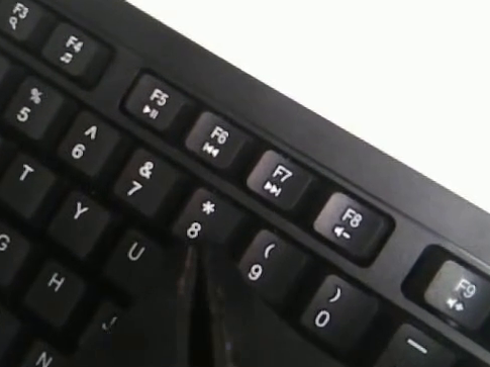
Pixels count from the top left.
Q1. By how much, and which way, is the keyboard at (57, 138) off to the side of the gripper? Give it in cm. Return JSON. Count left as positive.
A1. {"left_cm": 3.8}

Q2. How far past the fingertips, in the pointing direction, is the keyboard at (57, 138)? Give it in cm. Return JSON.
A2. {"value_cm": 3.1}

